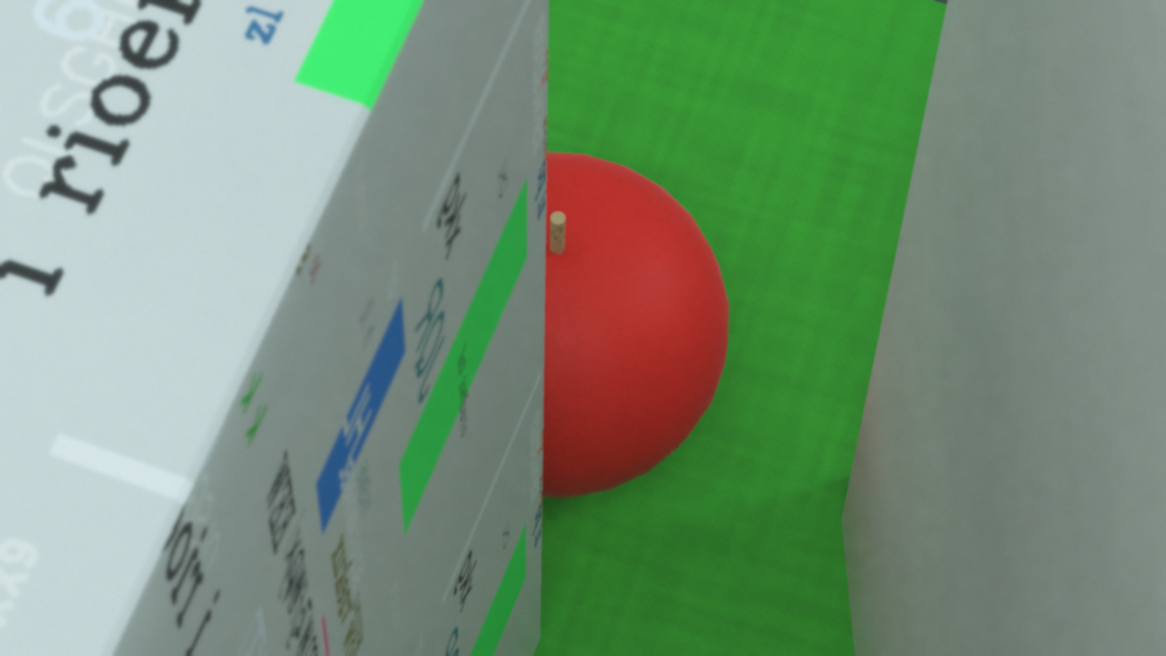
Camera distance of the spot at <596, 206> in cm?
57.3
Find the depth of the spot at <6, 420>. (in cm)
32.5
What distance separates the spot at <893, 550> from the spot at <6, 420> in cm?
23.8
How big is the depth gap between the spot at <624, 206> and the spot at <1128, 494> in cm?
22.8
